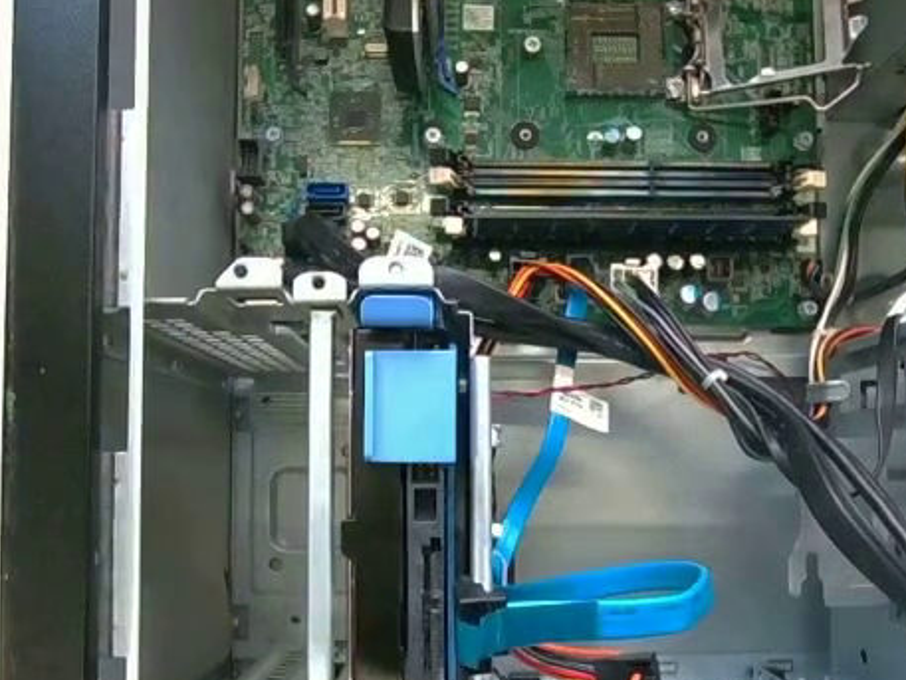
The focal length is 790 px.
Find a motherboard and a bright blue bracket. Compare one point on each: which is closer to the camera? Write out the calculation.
Motherboard: pixel (482, 108), depth ≈ 33.0 cm
Bright blue bracket: pixel (641, 601), depth ≈ 19.5 cm
Comparison: 19.5 < 33.0
Closer: bright blue bracket
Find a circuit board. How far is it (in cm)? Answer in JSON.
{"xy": [558, 46], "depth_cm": 33.2}
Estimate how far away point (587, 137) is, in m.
0.330
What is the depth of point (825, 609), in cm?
34.2
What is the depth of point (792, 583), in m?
0.283
